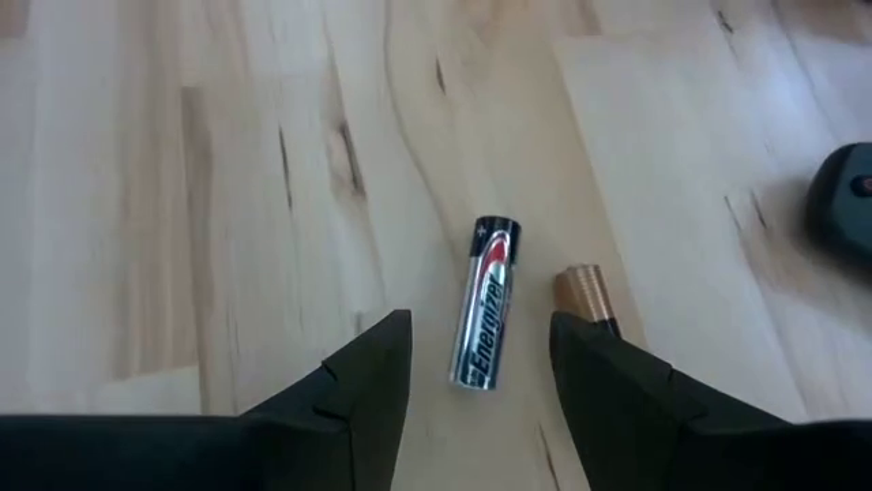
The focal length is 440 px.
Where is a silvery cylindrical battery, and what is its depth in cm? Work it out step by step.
Pixel: (477, 345)
Edge pixels: (471, 387), (500, 218)
Size in the image = sqrt((500 - 471)**2 + (387 - 218)**2) = 171 px
Physical size ~ 4.8 cm
Distance from the camera = focal length * physical size / size in the image = 440 * 4.8 / 171 = 12.4 cm
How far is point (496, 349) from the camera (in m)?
0.121
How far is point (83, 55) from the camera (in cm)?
14.5
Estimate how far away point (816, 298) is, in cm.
14.5
